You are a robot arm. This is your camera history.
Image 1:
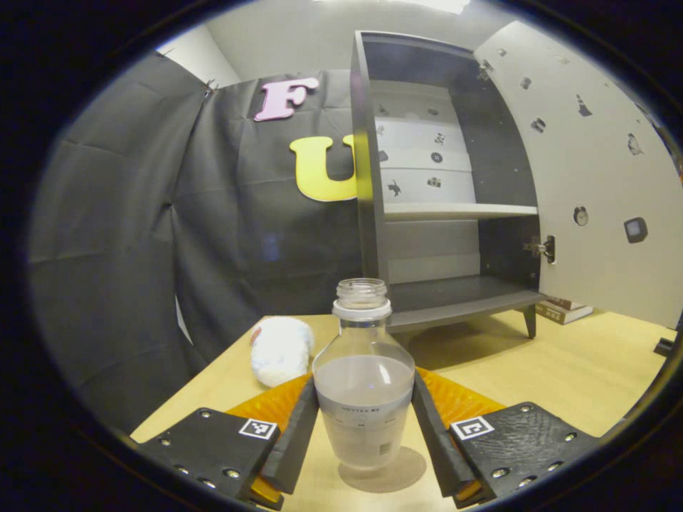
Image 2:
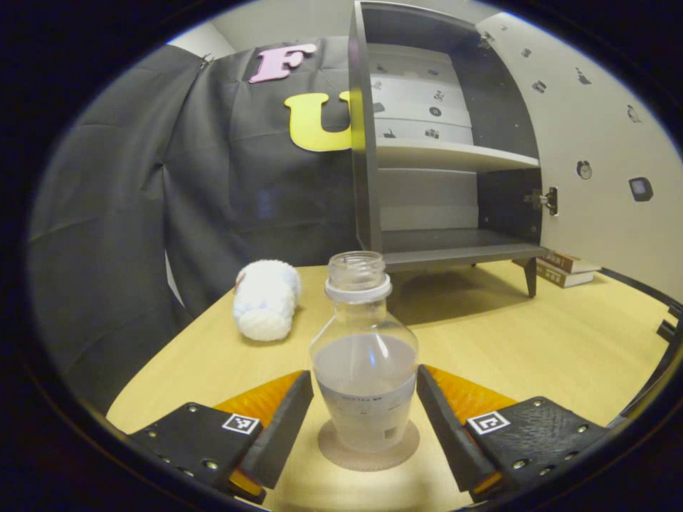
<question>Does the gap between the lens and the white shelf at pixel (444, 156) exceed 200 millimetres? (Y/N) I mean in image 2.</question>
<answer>Y</answer>
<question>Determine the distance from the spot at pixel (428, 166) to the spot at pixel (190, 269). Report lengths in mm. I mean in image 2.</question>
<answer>887 millimetres</answer>
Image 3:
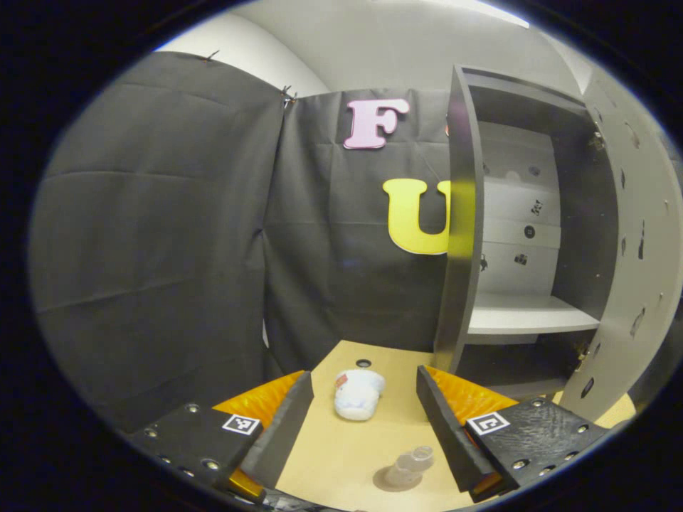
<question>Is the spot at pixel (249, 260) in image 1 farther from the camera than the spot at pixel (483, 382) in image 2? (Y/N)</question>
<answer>Y</answer>
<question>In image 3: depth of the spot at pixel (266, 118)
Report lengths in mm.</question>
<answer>842 millimetres</answer>
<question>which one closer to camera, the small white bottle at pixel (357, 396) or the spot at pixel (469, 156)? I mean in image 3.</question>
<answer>the spot at pixel (469, 156)</answer>
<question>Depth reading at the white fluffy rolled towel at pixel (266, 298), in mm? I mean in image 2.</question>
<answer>340 millimetres</answer>
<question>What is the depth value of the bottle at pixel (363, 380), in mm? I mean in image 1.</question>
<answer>98 millimetres</answer>
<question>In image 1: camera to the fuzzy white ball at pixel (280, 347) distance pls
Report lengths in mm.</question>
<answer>349 millimetres</answer>
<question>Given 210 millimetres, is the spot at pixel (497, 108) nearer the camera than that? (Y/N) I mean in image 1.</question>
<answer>N</answer>
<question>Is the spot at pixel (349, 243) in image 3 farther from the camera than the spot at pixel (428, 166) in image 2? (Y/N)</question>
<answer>Y</answer>
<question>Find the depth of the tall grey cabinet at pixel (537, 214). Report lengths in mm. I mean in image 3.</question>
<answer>483 millimetres</answer>
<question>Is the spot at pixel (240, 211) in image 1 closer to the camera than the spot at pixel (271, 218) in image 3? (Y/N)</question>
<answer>Y</answer>
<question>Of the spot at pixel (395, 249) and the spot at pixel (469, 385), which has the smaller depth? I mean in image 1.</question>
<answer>the spot at pixel (469, 385)</answer>
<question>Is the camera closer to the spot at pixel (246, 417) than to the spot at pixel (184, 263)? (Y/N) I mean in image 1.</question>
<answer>Y</answer>
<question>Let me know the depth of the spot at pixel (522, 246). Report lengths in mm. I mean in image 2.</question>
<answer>338 millimetres</answer>
